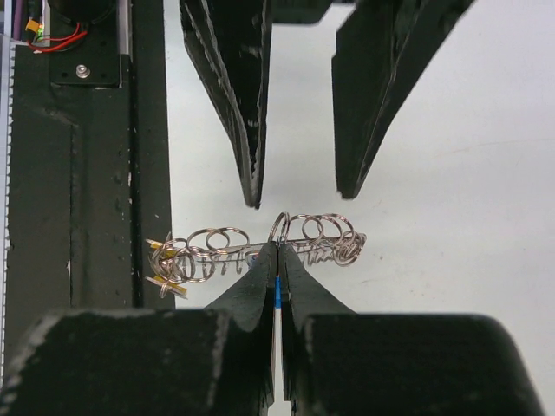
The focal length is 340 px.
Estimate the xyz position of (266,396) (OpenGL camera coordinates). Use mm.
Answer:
(-3, -40, -73)

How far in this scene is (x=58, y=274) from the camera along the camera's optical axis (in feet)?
1.136

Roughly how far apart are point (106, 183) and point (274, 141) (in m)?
0.197

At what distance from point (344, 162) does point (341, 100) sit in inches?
1.02

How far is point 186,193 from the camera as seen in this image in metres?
0.390

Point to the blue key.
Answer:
(277, 299)

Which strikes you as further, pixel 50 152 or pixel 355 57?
pixel 50 152

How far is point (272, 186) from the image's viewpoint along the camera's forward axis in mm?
409

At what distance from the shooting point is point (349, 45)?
0.424 feet

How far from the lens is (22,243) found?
0.344m

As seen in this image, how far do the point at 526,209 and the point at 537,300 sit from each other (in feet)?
0.412

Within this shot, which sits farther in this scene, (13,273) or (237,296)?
(13,273)

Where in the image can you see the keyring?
(284, 227)

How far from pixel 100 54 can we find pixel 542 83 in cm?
62.5

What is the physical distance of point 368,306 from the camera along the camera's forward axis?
0.409 metres

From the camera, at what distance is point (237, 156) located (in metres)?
0.131

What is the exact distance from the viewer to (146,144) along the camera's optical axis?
393 mm

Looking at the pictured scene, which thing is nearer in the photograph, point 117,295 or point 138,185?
point 117,295

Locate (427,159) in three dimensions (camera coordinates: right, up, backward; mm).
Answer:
(198, 68, -458)
